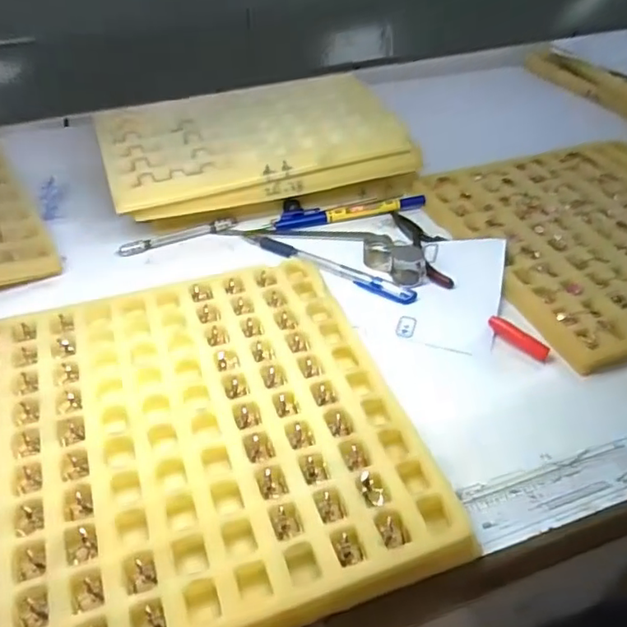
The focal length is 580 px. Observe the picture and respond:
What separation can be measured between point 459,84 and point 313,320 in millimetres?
673

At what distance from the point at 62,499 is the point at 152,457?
5.1 cm

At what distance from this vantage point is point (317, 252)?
0.495 meters

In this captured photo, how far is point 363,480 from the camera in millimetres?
323

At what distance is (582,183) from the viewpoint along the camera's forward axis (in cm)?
56.8

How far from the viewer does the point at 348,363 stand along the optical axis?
0.402m

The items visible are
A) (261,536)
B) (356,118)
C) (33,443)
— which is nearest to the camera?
(261,536)

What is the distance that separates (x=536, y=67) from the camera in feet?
2.668

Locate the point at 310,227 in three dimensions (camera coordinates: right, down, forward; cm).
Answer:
(-0.3, -7.8, 53.1)

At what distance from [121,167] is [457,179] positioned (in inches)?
12.26

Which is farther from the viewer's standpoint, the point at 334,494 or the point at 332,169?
the point at 332,169

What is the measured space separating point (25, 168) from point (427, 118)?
2.134 ft

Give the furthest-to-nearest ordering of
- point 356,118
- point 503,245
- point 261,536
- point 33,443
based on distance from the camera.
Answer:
1. point 356,118
2. point 503,245
3. point 33,443
4. point 261,536

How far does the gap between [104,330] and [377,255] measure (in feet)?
0.726

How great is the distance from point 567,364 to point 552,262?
10.3 centimetres

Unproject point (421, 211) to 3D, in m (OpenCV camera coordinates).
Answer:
(0.101, -0.096, 0.545)

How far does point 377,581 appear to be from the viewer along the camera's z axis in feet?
0.967

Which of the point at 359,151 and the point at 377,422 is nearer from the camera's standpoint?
the point at 377,422

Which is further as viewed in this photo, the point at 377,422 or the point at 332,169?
the point at 332,169

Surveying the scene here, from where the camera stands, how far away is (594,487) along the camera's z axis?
0.341m

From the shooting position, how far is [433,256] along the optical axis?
49.8 cm

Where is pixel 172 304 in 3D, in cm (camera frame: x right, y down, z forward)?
(-10.4, -0.6, 43.0)

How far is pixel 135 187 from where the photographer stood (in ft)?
1.503
